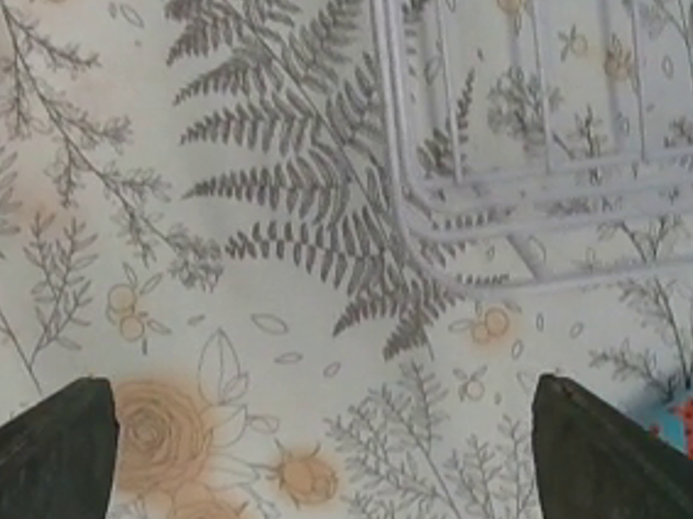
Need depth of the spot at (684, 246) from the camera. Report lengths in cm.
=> 32.6 centimetres
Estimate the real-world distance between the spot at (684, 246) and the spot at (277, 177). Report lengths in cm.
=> 13.9 centimetres
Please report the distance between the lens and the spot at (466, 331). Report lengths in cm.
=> 32.6 centimetres
